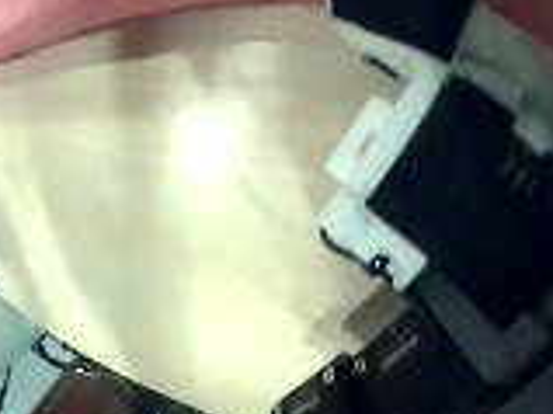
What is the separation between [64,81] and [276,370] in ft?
0.545

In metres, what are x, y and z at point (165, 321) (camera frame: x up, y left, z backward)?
(-0.061, 0.059, -0.123)

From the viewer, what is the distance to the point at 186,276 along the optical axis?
10.6 cm

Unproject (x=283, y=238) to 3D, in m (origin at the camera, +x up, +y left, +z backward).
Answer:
(-0.011, -0.002, -0.089)

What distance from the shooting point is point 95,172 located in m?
0.094

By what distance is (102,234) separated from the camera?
107 mm

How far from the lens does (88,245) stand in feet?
0.370

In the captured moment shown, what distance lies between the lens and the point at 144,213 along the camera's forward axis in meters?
0.097

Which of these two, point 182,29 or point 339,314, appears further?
point 339,314

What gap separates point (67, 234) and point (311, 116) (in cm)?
13.4

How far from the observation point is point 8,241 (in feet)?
0.452

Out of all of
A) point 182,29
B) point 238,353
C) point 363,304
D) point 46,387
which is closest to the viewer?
point 182,29

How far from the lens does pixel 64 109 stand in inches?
3.33

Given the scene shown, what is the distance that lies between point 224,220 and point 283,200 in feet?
0.075

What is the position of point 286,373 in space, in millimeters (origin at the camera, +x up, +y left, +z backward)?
(-85, -7, -120)

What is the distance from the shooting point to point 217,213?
90 millimetres

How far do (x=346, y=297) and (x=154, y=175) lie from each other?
0.274 ft

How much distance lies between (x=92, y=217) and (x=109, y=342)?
0.370 feet

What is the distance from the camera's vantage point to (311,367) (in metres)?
0.114

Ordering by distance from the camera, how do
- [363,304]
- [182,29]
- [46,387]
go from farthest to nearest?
[46,387] > [363,304] > [182,29]

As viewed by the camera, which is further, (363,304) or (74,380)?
(74,380)

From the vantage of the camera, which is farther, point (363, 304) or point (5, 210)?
point (5, 210)
